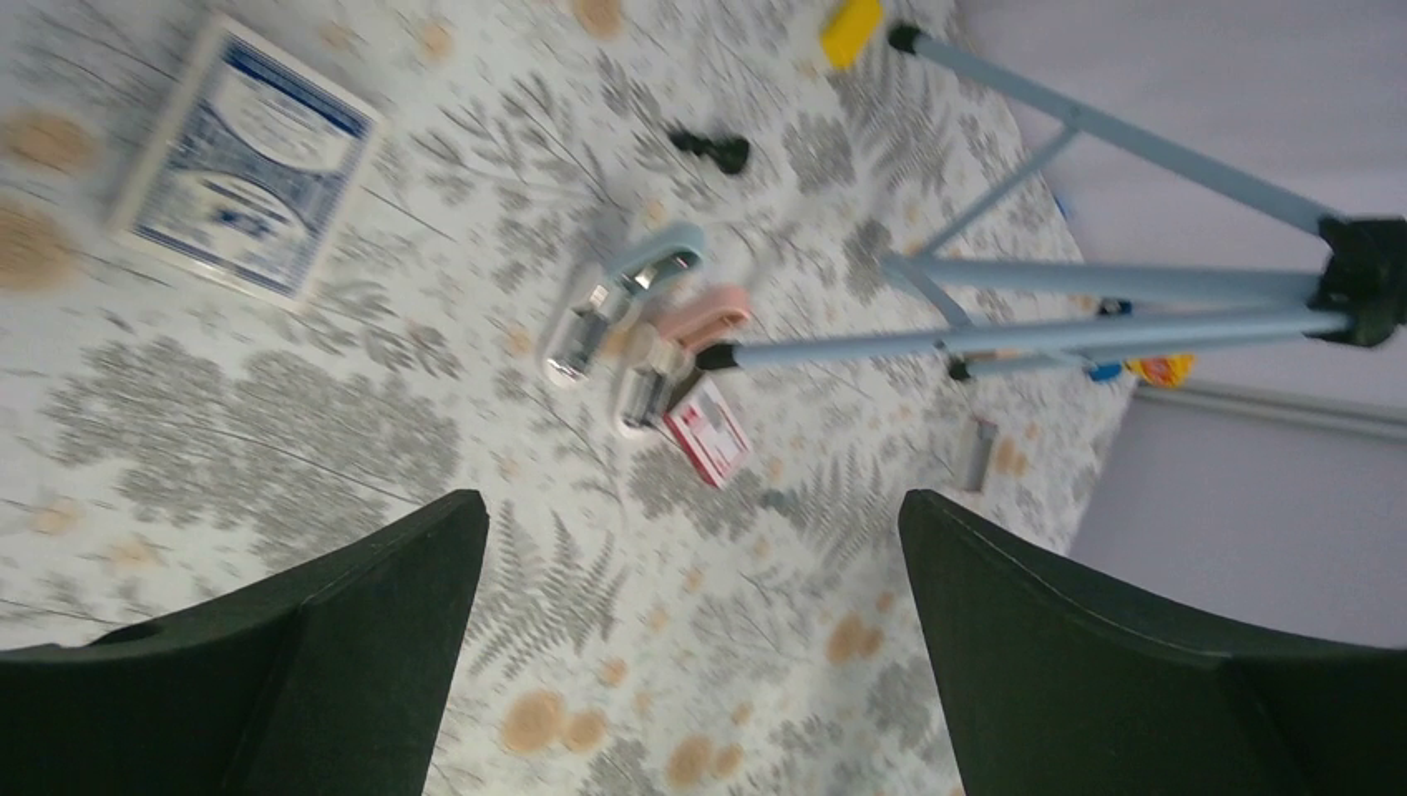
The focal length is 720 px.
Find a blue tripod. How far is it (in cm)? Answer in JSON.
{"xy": [1341, 305], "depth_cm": 30.1}
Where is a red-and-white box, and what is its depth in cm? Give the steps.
Pixel: (701, 422)
Edges: (684, 449), (733, 414)
Size in pixels = sqrt((733 - 684)**2 + (449 - 414)**2) = 60 px
Actual size ~ 3.9 cm
Depth = focal length * actual size / size in pixels = 720 * 3.9 / 60 = 46.8 cm
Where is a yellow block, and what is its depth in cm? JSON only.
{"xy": [842, 40], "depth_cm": 46.2}
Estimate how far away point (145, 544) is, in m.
0.283
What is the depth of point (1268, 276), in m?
0.325
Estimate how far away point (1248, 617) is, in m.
0.787
